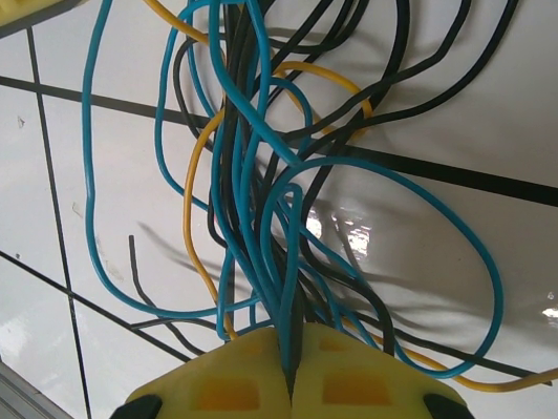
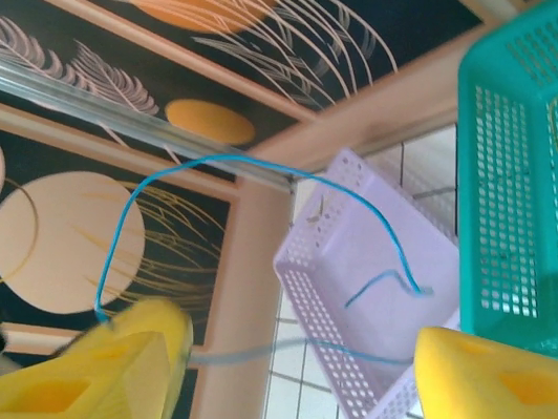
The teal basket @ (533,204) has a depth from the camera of 46.0 centimetres.
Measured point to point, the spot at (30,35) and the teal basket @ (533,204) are 71.9 centimetres apart.
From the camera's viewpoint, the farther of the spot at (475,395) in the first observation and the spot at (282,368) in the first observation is the spot at (475,395) in the first observation.
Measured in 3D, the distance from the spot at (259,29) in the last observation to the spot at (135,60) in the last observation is 22.6 centimetres.
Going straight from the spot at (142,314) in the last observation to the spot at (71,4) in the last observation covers 51.8 centimetres.
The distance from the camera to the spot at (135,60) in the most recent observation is 63.5 centimetres.
